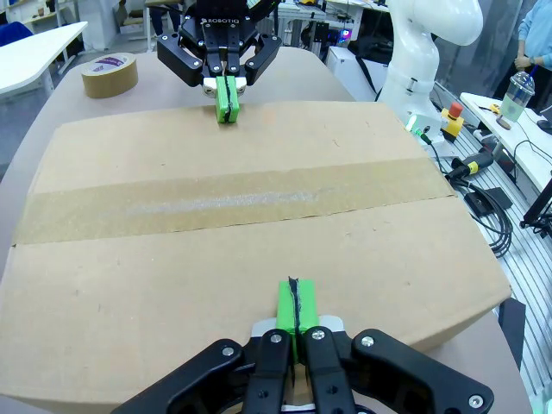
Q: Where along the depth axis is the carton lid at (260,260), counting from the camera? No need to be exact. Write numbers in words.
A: eighteen centimetres
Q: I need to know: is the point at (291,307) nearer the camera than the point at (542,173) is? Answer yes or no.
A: yes
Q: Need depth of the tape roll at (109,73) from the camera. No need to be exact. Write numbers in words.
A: forty-five centimetres
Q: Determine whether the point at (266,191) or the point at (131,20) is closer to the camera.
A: the point at (266,191)
